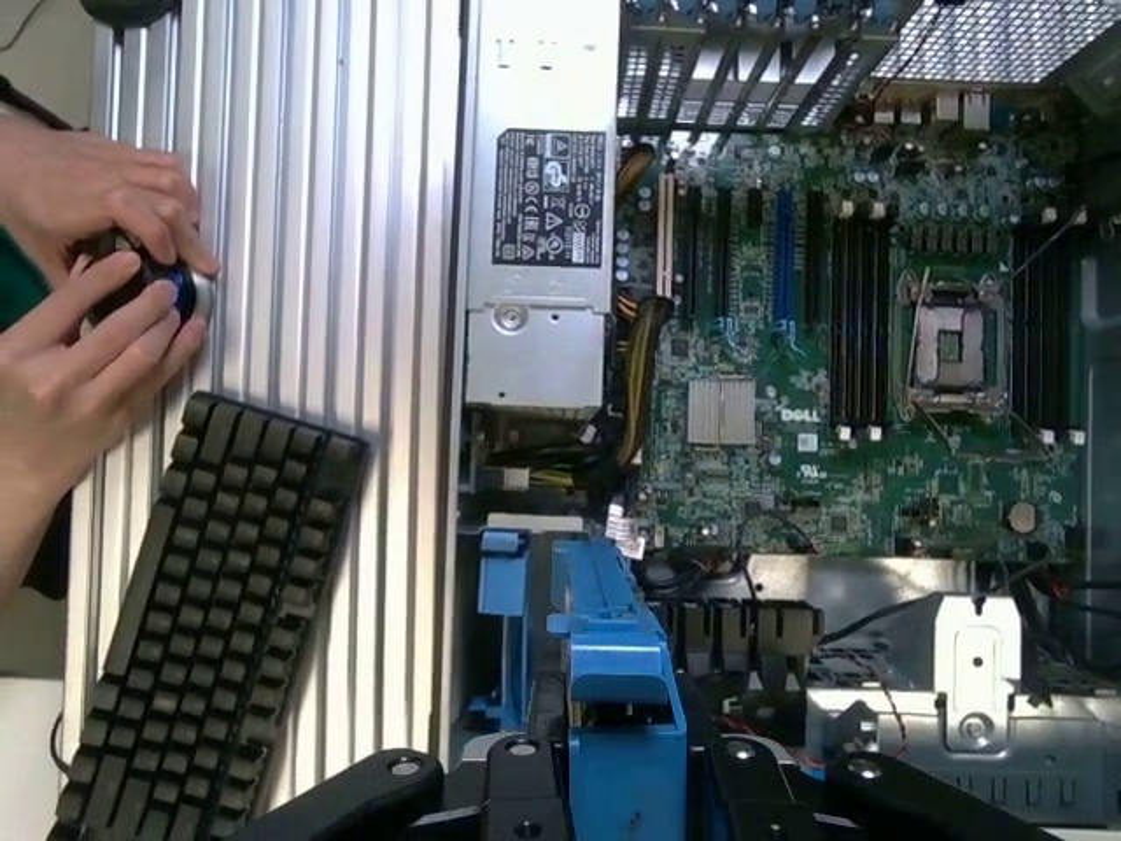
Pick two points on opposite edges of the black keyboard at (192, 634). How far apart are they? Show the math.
Actual size ≈ 12.2 cm
Endpoints: (120, 611), (295, 668)
Size in the image = √((295 - 120)² + (668 - 611)²) = 184 px
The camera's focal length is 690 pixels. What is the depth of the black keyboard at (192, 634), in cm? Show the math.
Distance from the camera = focal length · actual size / size in the image = 690 · 12.2 / 184 = 45.8 cm
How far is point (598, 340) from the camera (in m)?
0.32
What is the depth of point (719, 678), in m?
0.38
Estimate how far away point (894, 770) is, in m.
0.10
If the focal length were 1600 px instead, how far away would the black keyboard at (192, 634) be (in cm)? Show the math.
Distance from the camera = focal length · actual size / size in the image = 1600 · 12.2 / 184 = 106.1 cm
